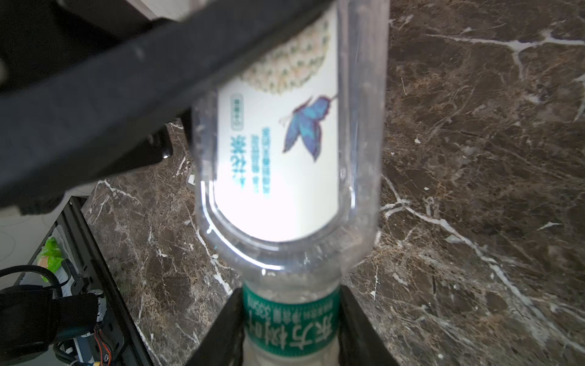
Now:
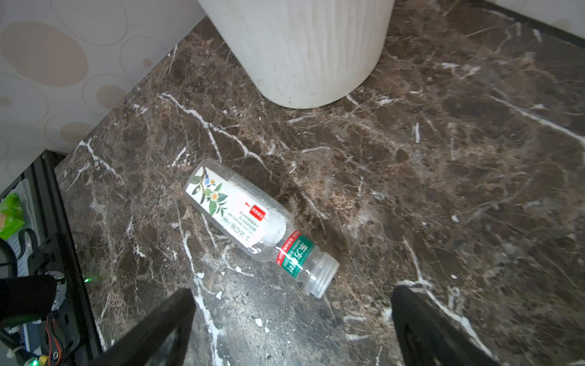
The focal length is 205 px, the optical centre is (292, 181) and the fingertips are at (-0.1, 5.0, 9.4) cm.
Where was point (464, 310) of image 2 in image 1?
[441, 212]
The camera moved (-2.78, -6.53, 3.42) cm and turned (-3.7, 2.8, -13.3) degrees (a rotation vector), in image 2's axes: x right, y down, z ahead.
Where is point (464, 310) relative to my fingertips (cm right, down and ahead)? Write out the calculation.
Match in image 1: (441, 212)
Lens distortion: small, but non-square pixels can throw off triangulation
Depth: about 20.1 cm
Right of the camera: about 17.0 cm
Down from the camera: about 11.9 cm
From the fingertips = (right, down, depth) - fingertips = (17.0, 11.9, 20.1) - (-0.1, 5.0, 9.4) = (17.1, 6.9, 10.7) cm
If I closed now, would that point be between the fingertips? no
